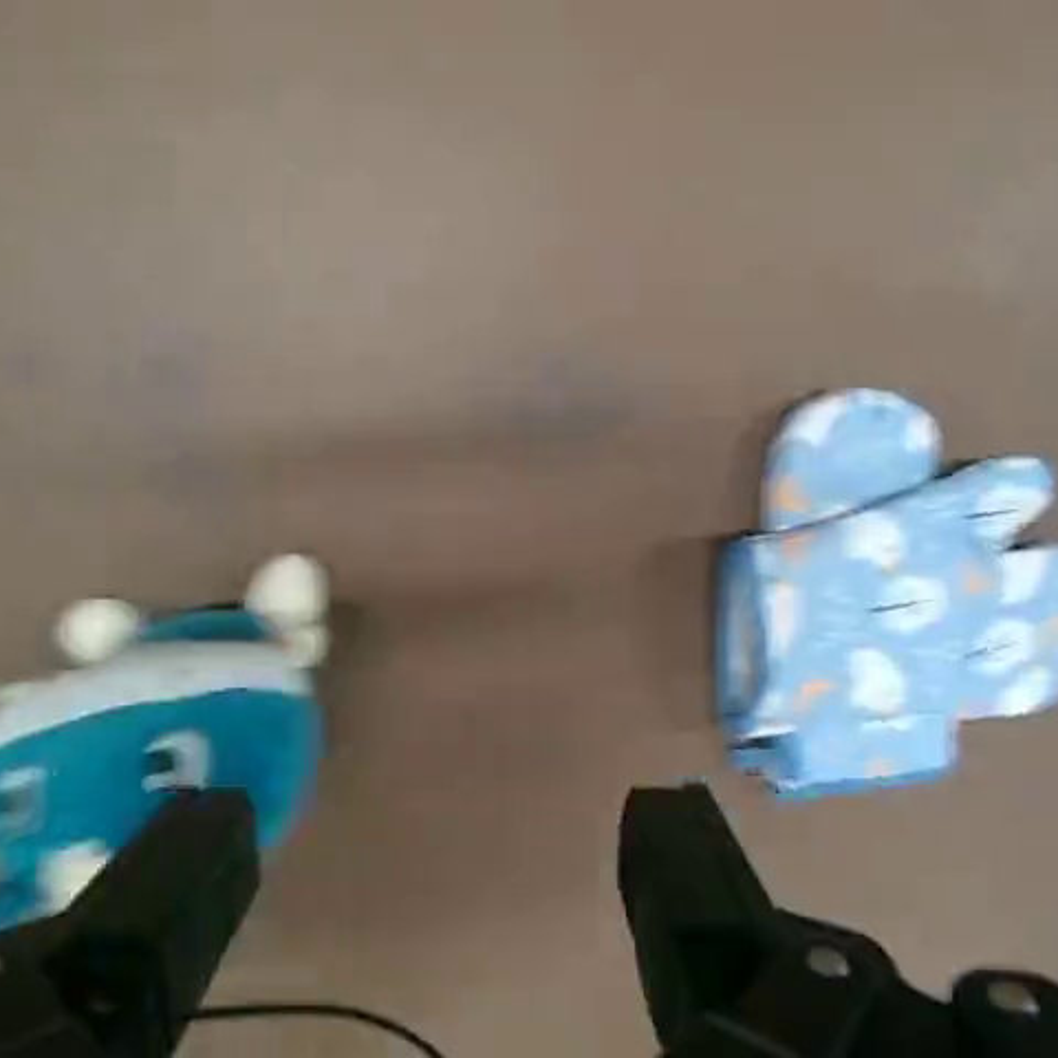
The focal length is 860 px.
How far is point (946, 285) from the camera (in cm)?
50.8
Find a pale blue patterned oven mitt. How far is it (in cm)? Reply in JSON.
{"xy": [887, 616], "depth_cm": 50.7}
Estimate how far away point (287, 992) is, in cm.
54.4
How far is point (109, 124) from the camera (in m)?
0.416
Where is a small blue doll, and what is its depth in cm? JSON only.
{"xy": [192, 695], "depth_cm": 33.0}
